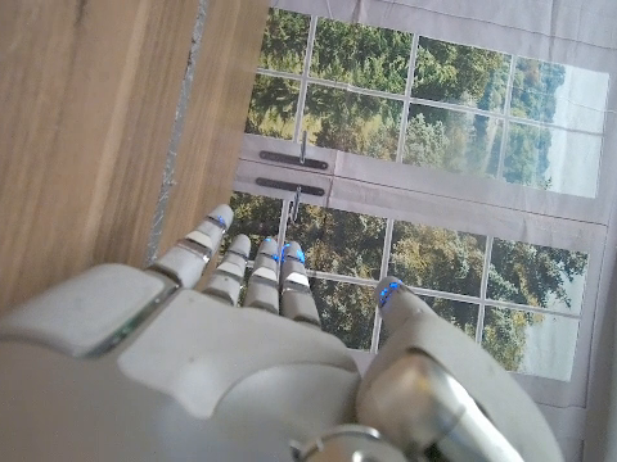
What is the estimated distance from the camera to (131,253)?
21.2 centimetres

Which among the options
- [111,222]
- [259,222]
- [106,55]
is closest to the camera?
[106,55]

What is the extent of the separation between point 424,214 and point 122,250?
1.613 ft

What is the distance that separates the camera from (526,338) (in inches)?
21.67

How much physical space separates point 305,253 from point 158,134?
0.334 meters

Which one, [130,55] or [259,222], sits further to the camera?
[259,222]

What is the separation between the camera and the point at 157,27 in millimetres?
196

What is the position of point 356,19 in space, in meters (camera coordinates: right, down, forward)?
(0.090, -0.367, 0.556)

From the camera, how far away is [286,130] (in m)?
0.531

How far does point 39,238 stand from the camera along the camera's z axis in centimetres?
12.9

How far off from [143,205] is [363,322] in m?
0.417

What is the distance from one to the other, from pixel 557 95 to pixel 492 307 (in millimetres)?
400

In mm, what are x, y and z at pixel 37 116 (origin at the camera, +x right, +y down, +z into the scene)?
(-113, -44, 119)

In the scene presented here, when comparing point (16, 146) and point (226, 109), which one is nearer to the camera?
point (16, 146)

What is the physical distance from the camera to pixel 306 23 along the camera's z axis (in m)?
0.550

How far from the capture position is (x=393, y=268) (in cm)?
53.4

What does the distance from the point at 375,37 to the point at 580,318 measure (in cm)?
63.3

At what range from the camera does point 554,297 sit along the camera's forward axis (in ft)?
1.827

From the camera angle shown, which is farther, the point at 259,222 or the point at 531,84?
the point at 531,84

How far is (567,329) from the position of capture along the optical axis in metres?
0.555

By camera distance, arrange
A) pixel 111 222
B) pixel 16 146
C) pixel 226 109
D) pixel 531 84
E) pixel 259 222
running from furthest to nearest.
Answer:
pixel 531 84, pixel 259 222, pixel 226 109, pixel 111 222, pixel 16 146

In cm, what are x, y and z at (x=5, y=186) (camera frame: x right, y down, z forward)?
(-11.8, -1.6, 11.1)

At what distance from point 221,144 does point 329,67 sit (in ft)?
0.915
